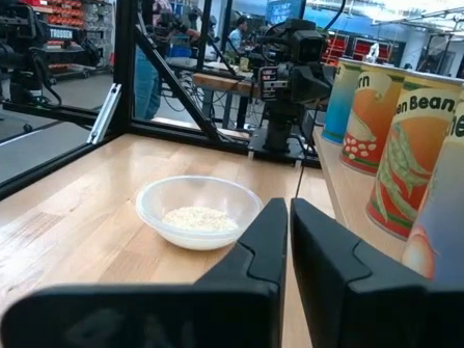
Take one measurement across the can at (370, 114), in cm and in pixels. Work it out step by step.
Actual span ~ 9.7 cm
Edge pixels: (355, 168), (384, 66)
Span in pixels = sqrt((384 - 355)**2 + (168 - 66)**2) = 106 px
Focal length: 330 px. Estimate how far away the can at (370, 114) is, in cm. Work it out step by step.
Depth = focal length * actual span / span in pixels = 330 * 9.7 / 106 = 30.2 cm
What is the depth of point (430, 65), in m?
4.64
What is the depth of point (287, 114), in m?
0.74
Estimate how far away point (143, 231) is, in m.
0.42
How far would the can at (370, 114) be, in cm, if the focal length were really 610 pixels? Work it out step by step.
Depth = focal length * actual span / span in pixels = 610 * 9.7 / 106 = 55.8 cm
